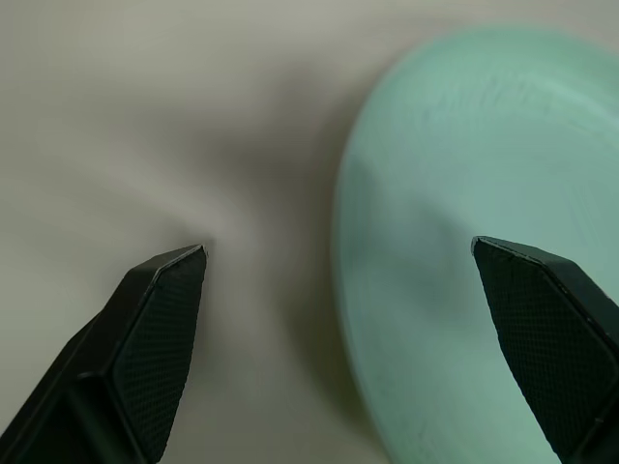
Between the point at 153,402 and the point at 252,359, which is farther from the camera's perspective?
the point at 252,359

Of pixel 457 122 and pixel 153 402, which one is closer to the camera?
pixel 153 402

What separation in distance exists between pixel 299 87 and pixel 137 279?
0.090m

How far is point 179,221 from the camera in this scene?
0.360 ft

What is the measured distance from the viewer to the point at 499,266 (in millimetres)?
90

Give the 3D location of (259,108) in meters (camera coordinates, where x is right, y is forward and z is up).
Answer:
(-0.015, 0.126, 0.041)

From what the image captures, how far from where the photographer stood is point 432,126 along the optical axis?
0.438ft

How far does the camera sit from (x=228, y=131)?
12.1cm

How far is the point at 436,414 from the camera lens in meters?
0.094

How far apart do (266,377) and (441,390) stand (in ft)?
0.148

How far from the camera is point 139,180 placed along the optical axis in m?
0.111

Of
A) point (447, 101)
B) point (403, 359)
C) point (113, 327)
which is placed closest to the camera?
point (113, 327)

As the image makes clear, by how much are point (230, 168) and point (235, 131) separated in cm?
1.3

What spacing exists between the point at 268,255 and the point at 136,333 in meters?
0.054

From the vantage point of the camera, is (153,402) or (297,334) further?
(297,334)

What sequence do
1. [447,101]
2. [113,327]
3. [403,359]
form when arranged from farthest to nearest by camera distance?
[447,101], [403,359], [113,327]

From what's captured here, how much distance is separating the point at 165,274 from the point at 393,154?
0.271 feet

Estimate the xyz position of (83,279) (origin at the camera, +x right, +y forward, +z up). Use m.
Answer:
(-0.057, 0.098, -0.012)

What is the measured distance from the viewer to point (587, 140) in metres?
0.162

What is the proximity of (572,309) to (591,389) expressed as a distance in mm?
13

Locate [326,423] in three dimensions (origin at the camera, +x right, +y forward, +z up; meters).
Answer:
(0.006, 0.102, -0.051)

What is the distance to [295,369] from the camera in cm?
10.5

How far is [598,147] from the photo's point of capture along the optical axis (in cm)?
16.3
